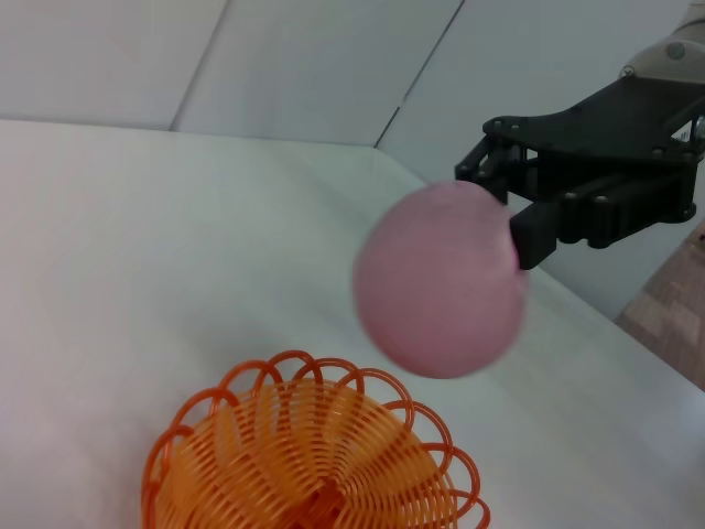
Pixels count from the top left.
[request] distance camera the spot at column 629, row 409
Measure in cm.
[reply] 63.4 centimeters.
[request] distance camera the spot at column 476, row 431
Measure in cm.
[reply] 45.8 centimeters.
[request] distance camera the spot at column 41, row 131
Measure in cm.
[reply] 48.5 centimeters.
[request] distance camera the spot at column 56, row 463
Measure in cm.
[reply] 27.4 centimeters.
